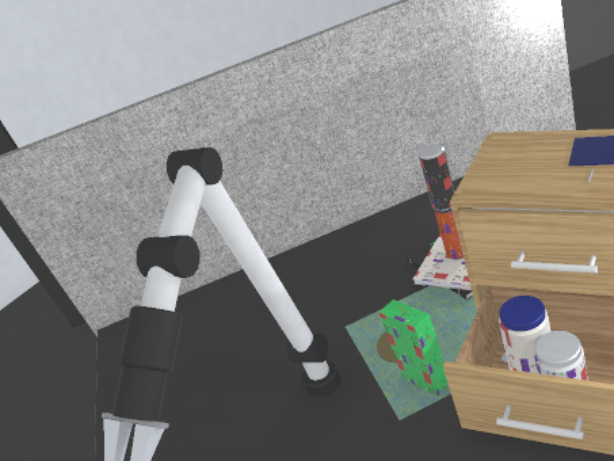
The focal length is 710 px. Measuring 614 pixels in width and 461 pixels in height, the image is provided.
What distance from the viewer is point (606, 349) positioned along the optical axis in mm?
1211

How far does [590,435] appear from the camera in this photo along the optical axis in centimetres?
104.4

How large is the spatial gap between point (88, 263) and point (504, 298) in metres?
0.987

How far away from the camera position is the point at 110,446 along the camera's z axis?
35.28 inches

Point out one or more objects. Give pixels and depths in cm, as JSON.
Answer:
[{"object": "jar", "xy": [522, 330], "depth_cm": 112.2}, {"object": "tile", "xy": [598, 151], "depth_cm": 111.5}, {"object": "box", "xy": [415, 346], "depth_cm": 122.1}, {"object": "can", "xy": [437, 175], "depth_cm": 140.9}]

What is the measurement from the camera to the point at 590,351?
1.220 m

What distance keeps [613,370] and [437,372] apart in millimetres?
304

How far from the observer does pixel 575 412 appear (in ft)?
3.368

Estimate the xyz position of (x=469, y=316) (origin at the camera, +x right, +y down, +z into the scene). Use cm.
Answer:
(33.0, 17.5, 141.4)

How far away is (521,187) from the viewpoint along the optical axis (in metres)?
1.109

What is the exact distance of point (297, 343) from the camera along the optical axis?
130.5 centimetres

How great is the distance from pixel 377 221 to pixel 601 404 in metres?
0.892

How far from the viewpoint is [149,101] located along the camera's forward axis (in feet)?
5.158

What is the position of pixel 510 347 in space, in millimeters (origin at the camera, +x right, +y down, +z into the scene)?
(341, 197, 1161)
